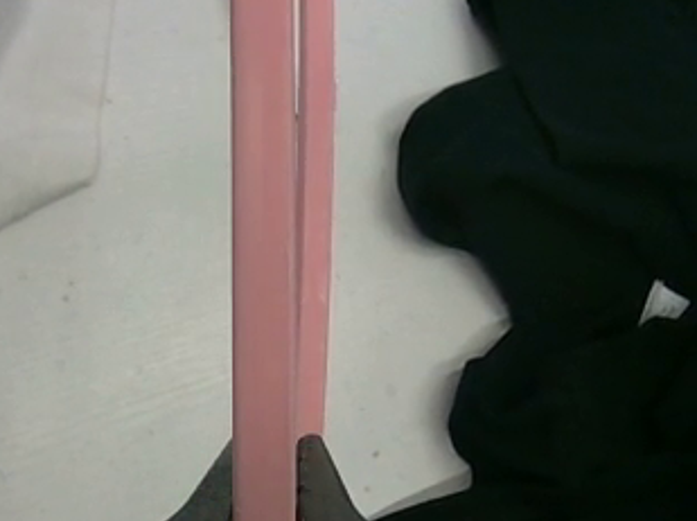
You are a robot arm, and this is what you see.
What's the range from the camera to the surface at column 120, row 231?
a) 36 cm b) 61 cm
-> a
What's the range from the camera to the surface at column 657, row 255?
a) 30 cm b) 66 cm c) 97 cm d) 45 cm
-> d
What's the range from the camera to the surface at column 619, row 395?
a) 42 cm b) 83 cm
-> a
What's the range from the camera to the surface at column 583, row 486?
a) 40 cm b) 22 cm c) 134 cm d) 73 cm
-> a
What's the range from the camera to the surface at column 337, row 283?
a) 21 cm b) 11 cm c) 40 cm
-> c
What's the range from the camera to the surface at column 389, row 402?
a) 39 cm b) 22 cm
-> a
